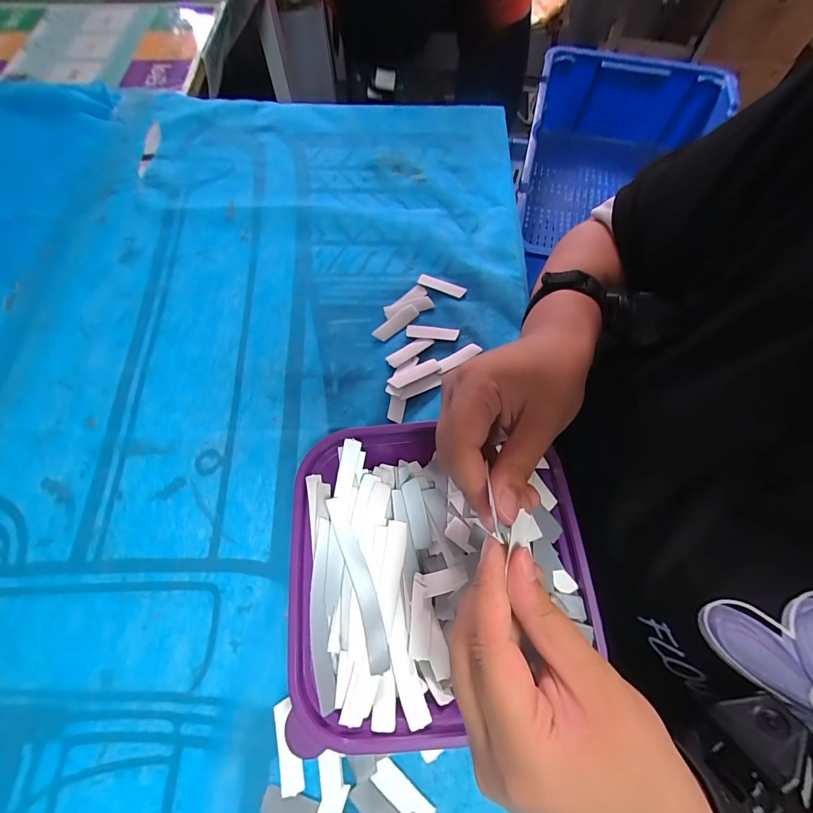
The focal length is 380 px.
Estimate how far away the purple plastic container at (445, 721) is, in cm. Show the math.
Opposite edges: (430, 421), (430, 750)
True size ≈ 22.2 cm
Apparent size = 750 − 421 = 329 px
Distance from the camera = focal length × true size / apparent size = 380 × 22.2 / 329 = 25.6 cm
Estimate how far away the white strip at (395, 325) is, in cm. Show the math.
Opposite edges: (376, 339), (416, 307)
True size ≈ 4.8 cm
Apparent size = √((416 − 376)² + (339 − 307)²) = 51 px
Distance from the camera = focal length × true size / apparent size = 380 × 4.8 / 51 = 35.8 cm
